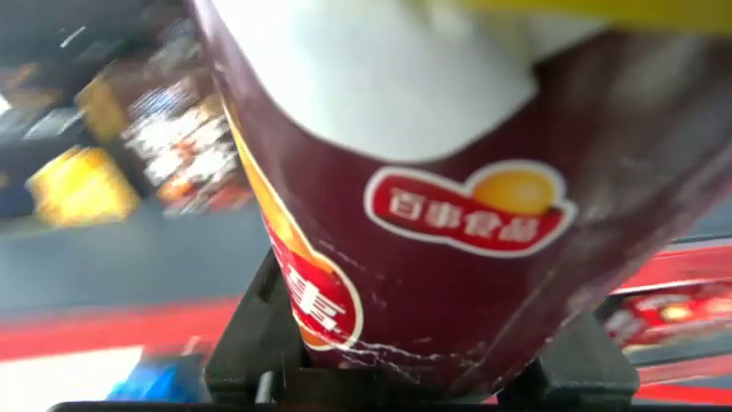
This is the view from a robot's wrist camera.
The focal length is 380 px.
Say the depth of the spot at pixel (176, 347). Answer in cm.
32.1 cm

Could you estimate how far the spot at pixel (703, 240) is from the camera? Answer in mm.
372 mm

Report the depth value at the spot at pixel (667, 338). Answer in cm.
72.5 cm

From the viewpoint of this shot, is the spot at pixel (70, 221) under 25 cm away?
no

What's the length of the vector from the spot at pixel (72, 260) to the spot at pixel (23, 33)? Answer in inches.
9.7 in

